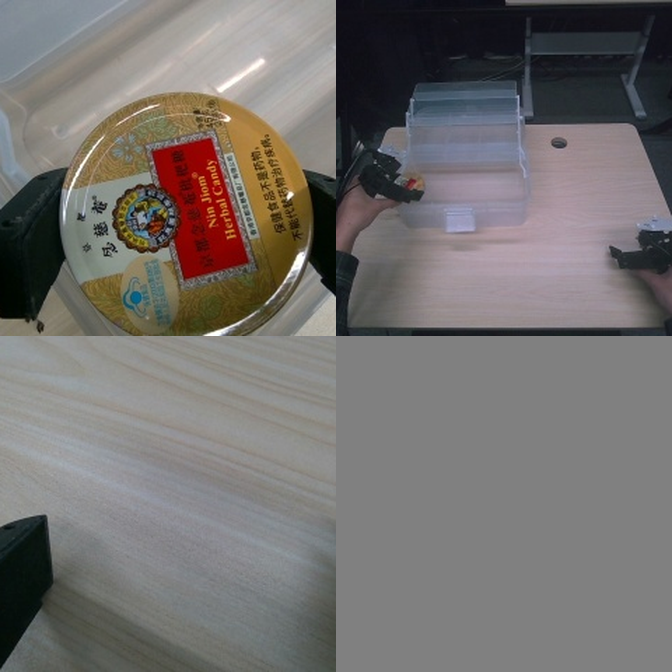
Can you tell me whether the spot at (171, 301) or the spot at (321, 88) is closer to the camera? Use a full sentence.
When the spot at (171, 301) and the spot at (321, 88) are compared by distance to the camera, the closer is the spot at (171, 301).

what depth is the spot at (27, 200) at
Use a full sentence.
From the lens, the spot at (27, 200) is about 0.075 metres away.

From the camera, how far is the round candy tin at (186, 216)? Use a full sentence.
The z-distance from the camera to the round candy tin at (186, 216) is 0.080 metres.

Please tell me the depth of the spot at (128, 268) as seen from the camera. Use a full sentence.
The spot at (128, 268) sits 0.077 metres from the camera.

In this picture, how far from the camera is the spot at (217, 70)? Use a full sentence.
As far as I can tell, the spot at (217, 70) is 0.237 metres from the camera.

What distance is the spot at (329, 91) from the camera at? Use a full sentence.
As far as I can tell, the spot at (329, 91) is 0.236 metres from the camera.

